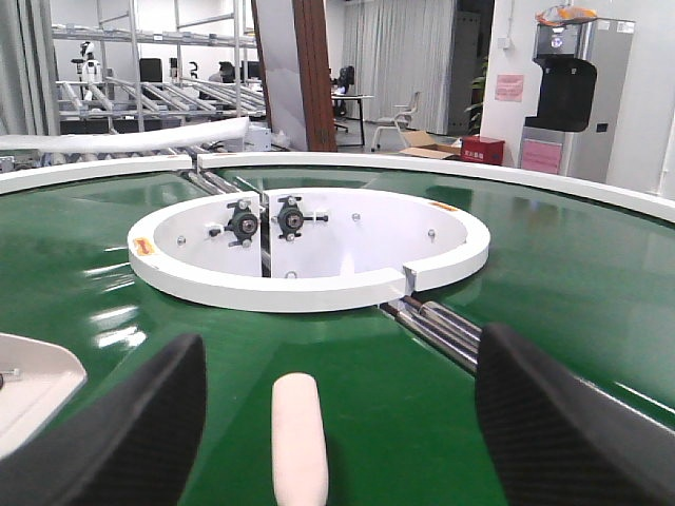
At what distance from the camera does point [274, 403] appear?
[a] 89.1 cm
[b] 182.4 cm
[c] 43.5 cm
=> c
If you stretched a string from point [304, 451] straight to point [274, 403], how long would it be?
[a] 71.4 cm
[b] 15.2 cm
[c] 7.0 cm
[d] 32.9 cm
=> c
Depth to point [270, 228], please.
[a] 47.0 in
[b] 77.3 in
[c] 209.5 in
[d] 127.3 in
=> a
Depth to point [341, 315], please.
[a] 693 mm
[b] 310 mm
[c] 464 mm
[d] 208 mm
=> a
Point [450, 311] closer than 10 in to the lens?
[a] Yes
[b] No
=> b
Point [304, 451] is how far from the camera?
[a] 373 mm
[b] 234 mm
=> a
